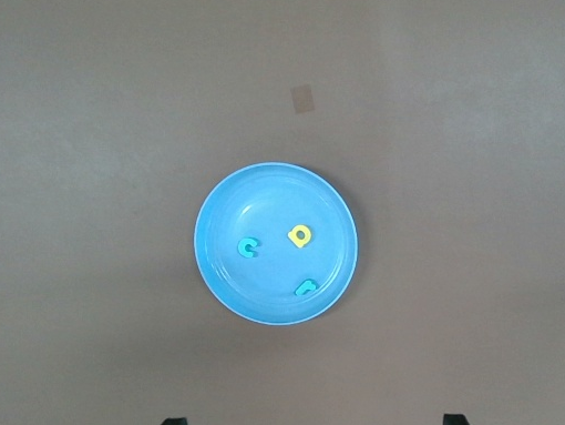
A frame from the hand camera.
Planning a pinch grasp: is the blue plate narrower than the 39 cm finger gap? Yep
